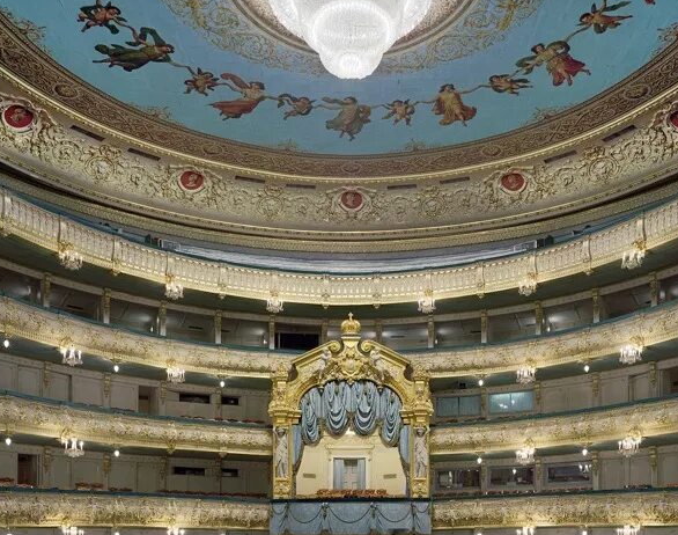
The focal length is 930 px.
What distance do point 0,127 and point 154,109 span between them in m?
4.84

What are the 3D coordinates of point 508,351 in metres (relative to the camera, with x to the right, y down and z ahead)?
(6.24, 3.07, 34.48)

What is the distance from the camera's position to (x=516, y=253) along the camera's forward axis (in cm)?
3490

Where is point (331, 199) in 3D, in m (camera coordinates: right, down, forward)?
(-0.30, -2.70, 37.04)

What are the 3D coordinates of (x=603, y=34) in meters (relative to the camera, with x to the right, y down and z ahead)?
(7.62, -6.72, 26.48)

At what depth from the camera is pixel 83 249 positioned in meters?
31.3

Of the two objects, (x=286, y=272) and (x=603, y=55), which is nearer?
(x=603, y=55)

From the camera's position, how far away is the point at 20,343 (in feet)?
100

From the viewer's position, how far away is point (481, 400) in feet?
121

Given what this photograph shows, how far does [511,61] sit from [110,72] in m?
12.3

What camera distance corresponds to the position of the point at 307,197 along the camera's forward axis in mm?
36830

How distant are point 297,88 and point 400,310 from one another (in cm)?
1145

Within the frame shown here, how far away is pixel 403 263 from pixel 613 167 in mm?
9358

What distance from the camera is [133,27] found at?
1035 inches

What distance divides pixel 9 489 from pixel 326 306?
44.6ft

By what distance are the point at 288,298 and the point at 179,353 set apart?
453 centimetres

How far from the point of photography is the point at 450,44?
2760 cm

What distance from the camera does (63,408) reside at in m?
30.5

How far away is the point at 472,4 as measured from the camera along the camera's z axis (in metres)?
25.6

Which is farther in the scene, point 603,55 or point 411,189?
point 411,189
